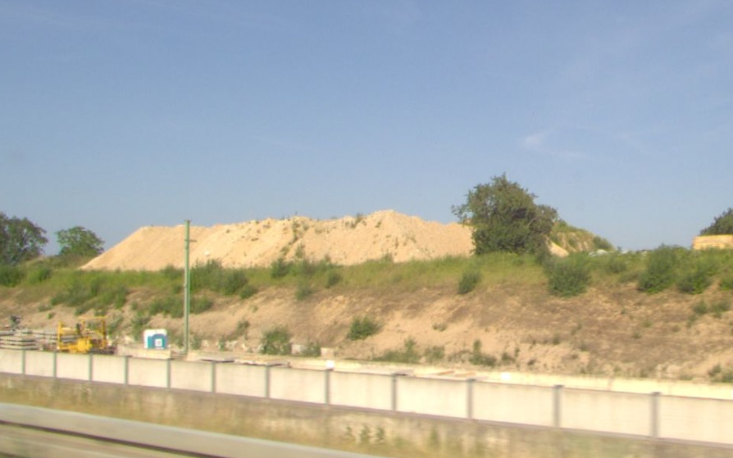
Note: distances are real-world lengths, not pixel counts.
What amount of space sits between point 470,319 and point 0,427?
155ft

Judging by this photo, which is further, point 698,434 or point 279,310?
point 279,310

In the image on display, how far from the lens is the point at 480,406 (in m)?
20.2

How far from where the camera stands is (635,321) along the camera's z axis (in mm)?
43758

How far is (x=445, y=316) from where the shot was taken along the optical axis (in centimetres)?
5363

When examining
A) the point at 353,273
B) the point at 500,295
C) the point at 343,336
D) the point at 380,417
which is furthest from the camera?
the point at 353,273

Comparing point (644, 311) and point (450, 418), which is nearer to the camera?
point (450, 418)

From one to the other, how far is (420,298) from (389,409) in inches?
1407

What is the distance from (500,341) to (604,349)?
7.40 m

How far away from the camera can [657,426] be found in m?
17.0

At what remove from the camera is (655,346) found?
40.3 metres

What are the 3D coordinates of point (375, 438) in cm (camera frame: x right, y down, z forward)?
(26, 552, 2210)

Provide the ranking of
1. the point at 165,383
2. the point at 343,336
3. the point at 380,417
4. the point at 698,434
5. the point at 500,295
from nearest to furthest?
the point at 698,434 < the point at 380,417 < the point at 165,383 < the point at 500,295 < the point at 343,336

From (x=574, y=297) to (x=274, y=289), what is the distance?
100 feet

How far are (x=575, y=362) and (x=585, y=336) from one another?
2.62 meters

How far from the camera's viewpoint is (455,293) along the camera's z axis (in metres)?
56.3

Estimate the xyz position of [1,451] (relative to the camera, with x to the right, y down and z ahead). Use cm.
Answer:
(-216, 131, 528)

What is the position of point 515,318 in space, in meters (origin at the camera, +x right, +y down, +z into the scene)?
(9.23, 5.33, 49.14)

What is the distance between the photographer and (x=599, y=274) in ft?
166

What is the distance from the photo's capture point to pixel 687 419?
54.4ft

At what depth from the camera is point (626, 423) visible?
57.5ft

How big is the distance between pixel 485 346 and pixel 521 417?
28.5m

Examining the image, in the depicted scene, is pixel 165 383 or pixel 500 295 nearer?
pixel 165 383
